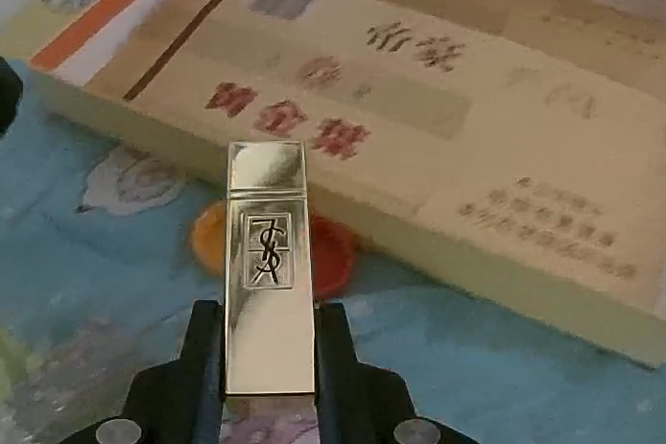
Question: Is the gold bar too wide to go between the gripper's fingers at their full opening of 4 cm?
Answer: No.

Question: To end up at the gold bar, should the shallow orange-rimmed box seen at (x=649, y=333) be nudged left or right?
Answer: Left.

